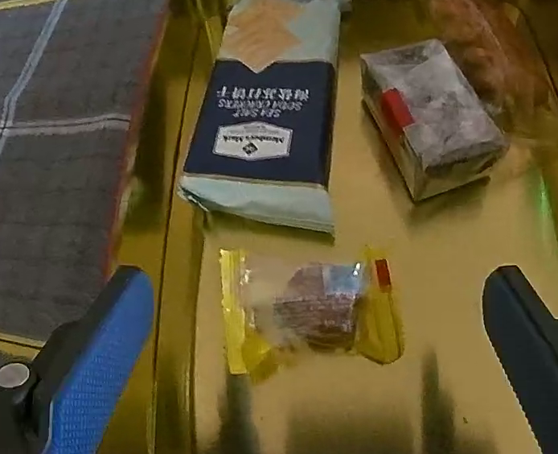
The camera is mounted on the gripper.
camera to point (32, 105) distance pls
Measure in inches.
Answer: About 9.4 inches.
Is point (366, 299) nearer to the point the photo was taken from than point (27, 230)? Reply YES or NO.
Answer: YES.
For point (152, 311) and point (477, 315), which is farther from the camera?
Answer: Point (477, 315).
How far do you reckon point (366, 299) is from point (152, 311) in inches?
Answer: About 3.0 inches.
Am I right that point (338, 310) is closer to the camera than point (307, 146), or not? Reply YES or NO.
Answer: YES.
